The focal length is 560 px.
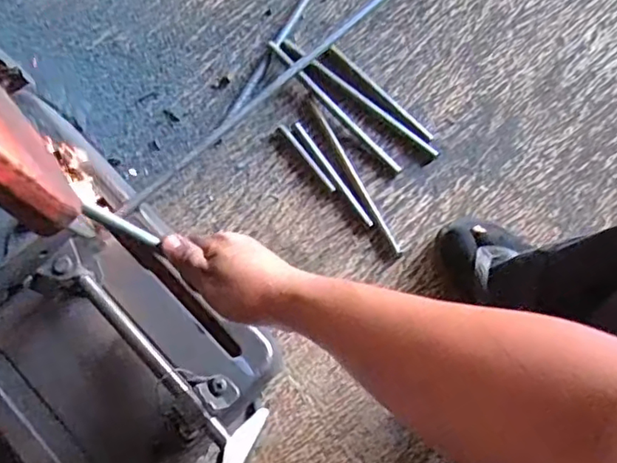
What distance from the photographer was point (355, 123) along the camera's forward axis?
722 mm

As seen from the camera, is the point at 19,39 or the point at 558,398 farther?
the point at 19,39

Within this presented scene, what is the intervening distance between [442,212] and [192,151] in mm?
326

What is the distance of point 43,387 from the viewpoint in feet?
1.908

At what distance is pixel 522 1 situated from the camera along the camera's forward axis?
0.783m

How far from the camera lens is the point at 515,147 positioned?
0.723 metres

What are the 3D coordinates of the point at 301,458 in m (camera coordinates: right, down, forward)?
(-0.007, 0.251, 0.620)

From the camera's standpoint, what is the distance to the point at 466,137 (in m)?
0.725

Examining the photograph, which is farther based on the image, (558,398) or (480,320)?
(480,320)

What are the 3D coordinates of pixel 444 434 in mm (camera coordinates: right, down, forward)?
(78, 116, 318)

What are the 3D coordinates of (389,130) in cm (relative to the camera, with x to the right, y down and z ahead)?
(10.4, -13.0, 72.0)

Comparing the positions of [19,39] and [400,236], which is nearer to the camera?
[400,236]

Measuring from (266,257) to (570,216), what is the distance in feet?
1.473

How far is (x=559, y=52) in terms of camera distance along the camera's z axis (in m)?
0.757

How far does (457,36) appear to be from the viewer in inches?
30.21

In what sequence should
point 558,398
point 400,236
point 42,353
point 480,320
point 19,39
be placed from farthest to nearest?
point 19,39 → point 400,236 → point 42,353 → point 480,320 → point 558,398

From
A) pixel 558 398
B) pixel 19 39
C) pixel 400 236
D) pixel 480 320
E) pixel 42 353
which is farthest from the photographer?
pixel 19 39

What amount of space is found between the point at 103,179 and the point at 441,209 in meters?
0.403

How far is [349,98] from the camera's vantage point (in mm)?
732

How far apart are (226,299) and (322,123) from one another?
1.209 ft

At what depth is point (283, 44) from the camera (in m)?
0.751

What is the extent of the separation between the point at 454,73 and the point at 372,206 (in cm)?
22.6

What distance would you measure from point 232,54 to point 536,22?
0.426m
